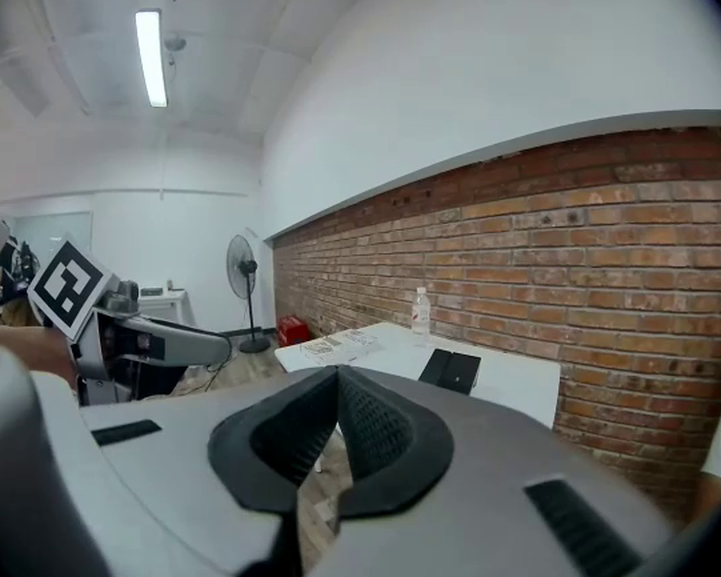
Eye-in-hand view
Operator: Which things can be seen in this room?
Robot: There is a gripper, a white table with a bottle and a dark flat object on it, a standing fan, a red box, a ceiling light and a brick wall.
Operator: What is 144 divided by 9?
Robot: 16
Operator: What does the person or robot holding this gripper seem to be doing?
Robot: Moving the gripper near a table
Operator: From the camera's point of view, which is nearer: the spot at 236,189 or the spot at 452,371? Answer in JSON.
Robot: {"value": "spot at 452,371"}
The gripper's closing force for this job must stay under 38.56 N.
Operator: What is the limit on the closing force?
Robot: The closing force must stay under 38.56 N.
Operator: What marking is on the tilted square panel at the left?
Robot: A black and white square code
